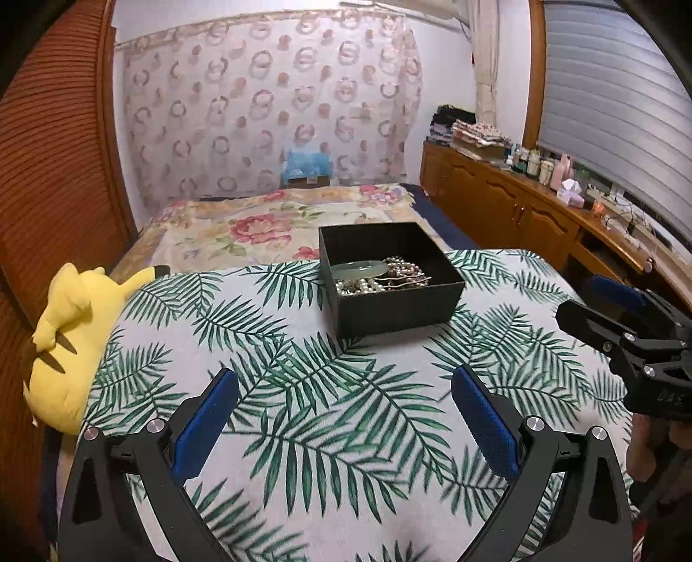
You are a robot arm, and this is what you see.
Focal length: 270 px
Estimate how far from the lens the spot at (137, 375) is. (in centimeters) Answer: 20.3
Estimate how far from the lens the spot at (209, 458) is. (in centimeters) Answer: 15.8
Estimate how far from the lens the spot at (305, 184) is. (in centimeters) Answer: 177.2
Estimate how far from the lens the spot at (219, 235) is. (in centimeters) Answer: 99.8
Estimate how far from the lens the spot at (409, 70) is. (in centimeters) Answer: 148.9
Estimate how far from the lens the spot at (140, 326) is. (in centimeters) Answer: 25.0
